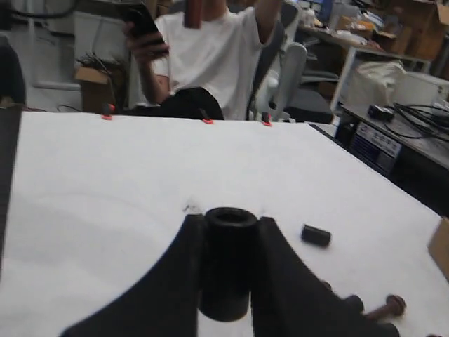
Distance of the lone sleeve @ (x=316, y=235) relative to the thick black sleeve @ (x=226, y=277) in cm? about 33.5cm
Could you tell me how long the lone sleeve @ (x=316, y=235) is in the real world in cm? about 3.7cm
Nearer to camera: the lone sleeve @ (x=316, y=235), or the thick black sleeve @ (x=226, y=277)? the thick black sleeve
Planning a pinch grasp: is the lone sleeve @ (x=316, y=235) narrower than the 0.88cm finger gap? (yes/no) no
